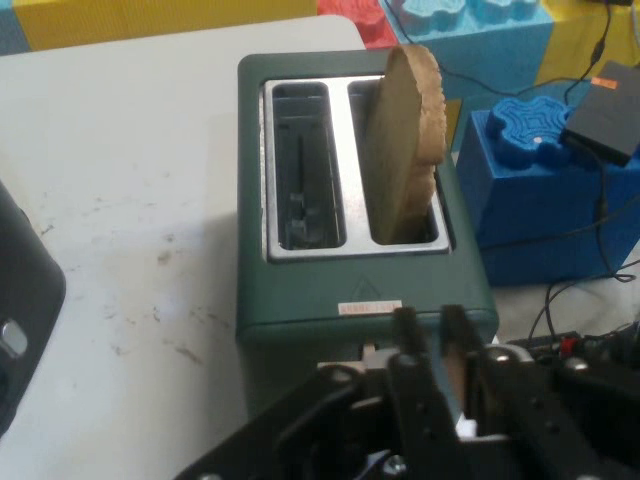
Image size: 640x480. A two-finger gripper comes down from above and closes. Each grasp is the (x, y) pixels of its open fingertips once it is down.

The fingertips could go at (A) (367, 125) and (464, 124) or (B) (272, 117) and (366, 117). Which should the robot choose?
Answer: A

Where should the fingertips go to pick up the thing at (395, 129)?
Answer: [[377, 120], [451, 116]]

